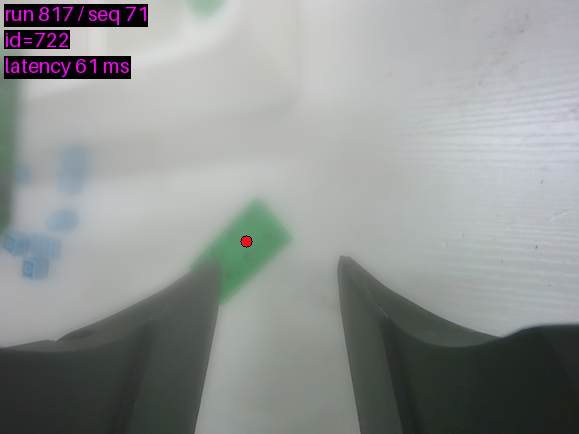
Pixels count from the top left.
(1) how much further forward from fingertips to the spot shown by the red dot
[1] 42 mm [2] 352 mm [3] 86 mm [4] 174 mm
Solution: [1] 42 mm
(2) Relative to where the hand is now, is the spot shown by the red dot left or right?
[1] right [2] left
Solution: [2] left
